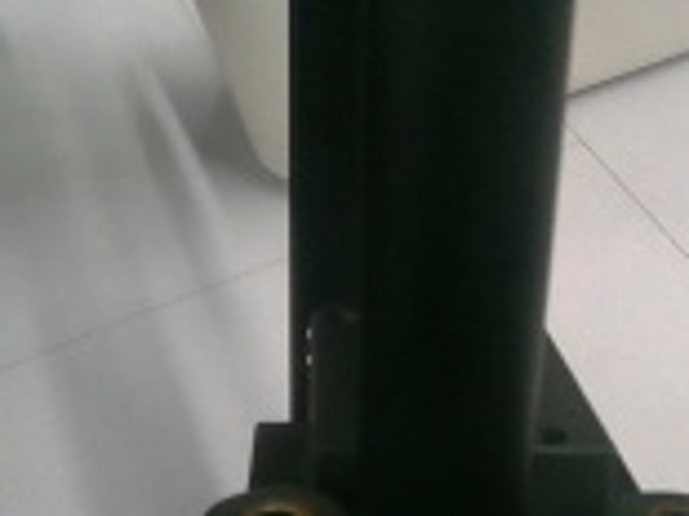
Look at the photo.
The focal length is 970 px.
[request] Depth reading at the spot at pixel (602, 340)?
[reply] About 255 millimeters
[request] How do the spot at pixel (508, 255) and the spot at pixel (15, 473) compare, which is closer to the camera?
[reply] The spot at pixel (508, 255)
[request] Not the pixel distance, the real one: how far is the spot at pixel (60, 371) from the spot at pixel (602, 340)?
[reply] About 154 millimeters
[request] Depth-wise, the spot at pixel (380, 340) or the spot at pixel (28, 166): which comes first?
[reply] The spot at pixel (380, 340)
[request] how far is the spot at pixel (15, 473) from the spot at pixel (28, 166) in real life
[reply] About 133 millimeters
